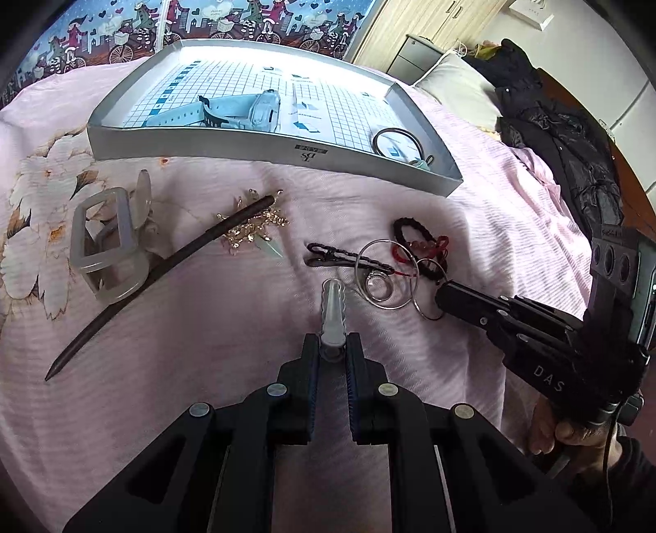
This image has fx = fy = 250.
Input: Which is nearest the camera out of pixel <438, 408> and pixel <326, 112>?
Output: Pixel <438, 408>.
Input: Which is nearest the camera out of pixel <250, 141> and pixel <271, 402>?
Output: Pixel <271, 402>.
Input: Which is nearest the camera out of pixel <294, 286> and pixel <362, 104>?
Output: Pixel <294, 286>.
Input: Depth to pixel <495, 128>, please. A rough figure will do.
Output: 0.58 meters.
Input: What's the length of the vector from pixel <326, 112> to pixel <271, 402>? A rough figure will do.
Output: 0.27 meters.
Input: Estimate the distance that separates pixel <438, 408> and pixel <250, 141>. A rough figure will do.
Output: 0.18 meters.
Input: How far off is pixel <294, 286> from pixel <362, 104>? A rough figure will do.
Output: 0.28 meters.
